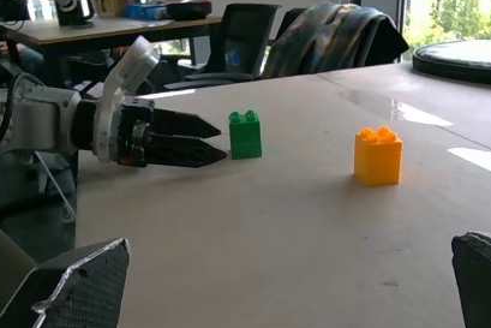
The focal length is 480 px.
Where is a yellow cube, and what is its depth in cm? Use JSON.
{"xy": [377, 149], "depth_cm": 37.7}
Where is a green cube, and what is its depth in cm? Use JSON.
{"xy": [244, 125], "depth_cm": 45.4}
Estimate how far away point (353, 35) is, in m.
1.01
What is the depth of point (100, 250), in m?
0.09
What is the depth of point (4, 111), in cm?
41.8
